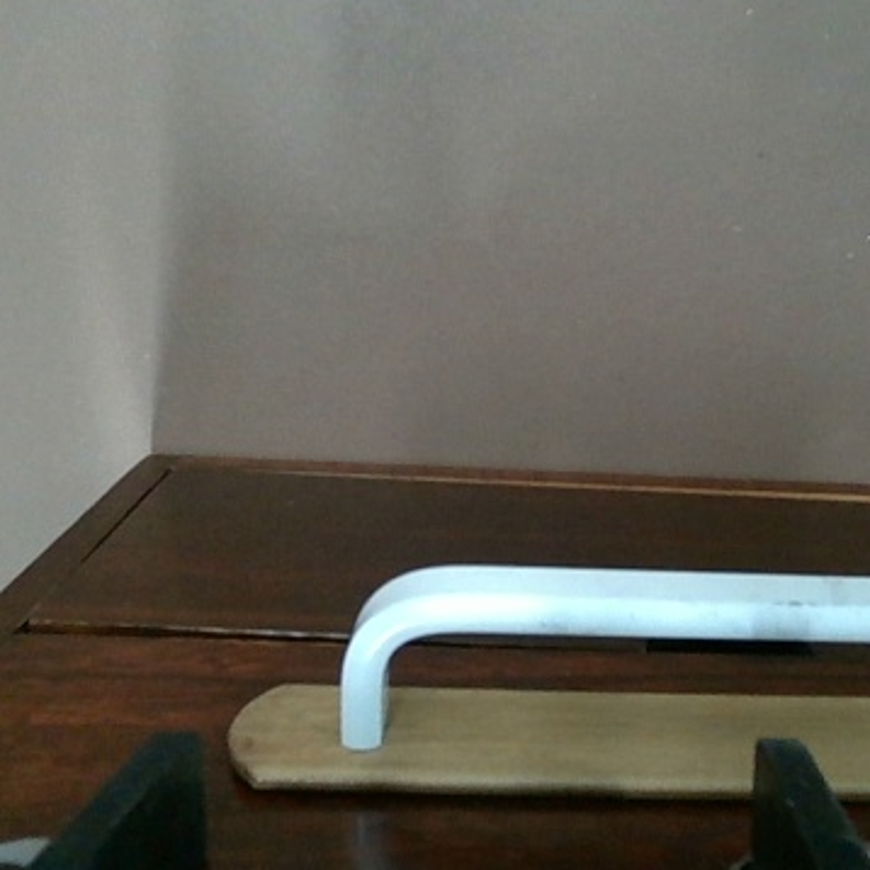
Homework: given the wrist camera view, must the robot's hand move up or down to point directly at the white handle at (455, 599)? up
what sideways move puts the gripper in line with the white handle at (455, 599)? left: 0.4 centimeters
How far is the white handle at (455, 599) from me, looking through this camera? 16.8 centimeters
